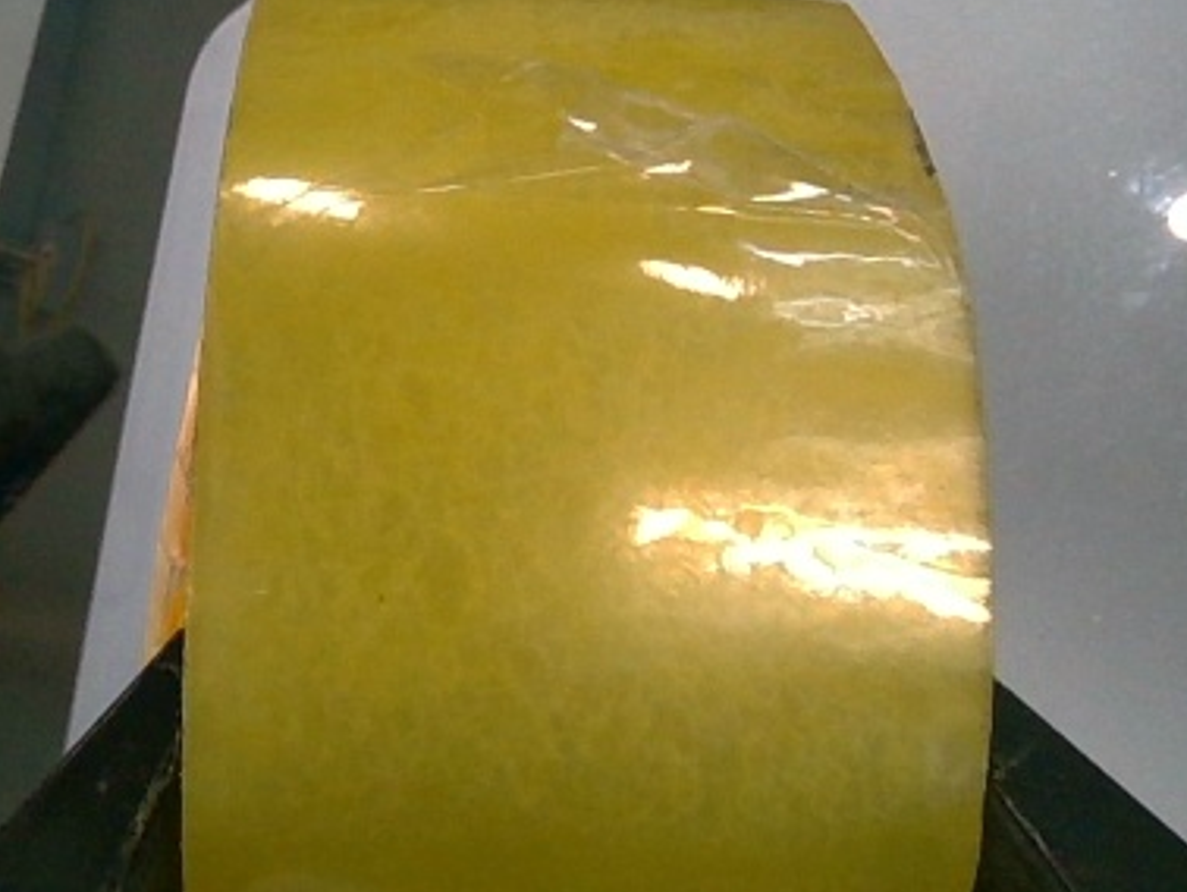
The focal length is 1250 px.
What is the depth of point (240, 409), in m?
0.071
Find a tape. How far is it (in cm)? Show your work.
Location: (591, 532)
Edge pixels: (183, 529), (987, 529)
Apparent size = 987 - 183 = 804 px
True size ≈ 4.6 cm
Depth = focal length × true size / apparent size = 1250 × 4.6 / 804 = 7.2 cm
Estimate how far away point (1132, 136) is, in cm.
37.3
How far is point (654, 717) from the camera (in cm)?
6.9
